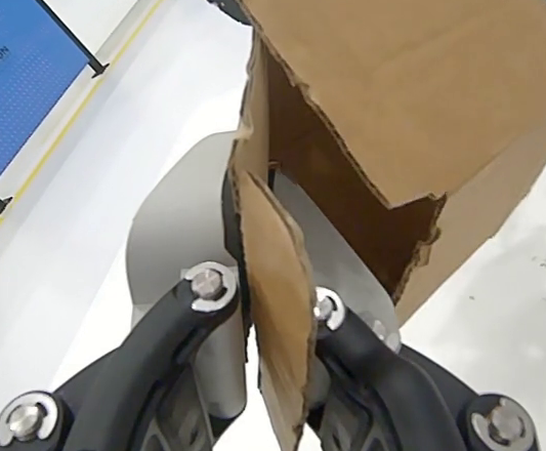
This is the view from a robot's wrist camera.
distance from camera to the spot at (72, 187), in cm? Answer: 256.7
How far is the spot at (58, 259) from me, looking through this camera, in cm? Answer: 214.8
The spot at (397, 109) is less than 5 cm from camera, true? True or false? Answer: False.
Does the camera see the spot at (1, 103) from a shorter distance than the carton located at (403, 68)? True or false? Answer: False.
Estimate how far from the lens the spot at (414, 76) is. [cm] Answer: 8.9
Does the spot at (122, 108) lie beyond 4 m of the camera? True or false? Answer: False.
